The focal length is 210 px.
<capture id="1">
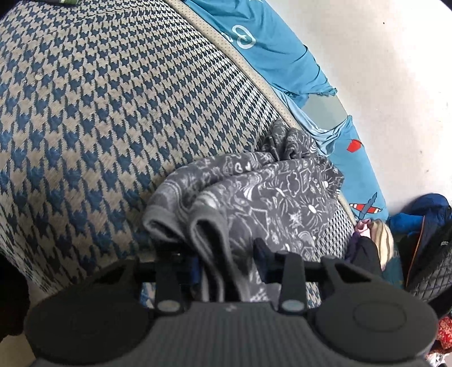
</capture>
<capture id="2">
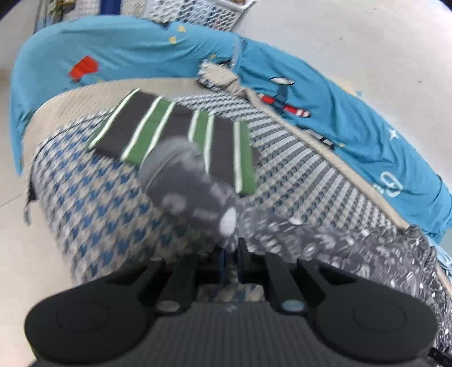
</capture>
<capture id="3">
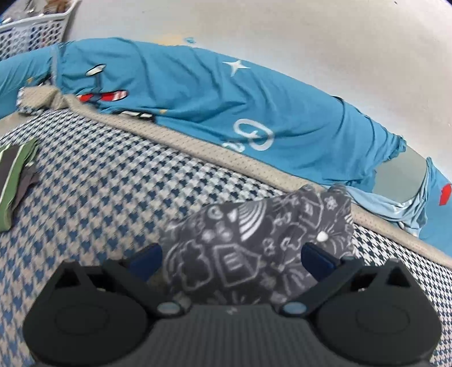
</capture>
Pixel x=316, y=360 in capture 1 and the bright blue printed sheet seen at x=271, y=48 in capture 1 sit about 0.591 meters from each other.
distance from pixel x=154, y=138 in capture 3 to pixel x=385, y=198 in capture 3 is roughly 0.459 meters
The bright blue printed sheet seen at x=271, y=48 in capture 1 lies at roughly 0.443 meters from the camera.
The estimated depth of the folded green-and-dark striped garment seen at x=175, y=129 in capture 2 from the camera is 0.317 meters.
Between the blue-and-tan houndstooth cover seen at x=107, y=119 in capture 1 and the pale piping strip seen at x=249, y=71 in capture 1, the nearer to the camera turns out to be the blue-and-tan houndstooth cover.
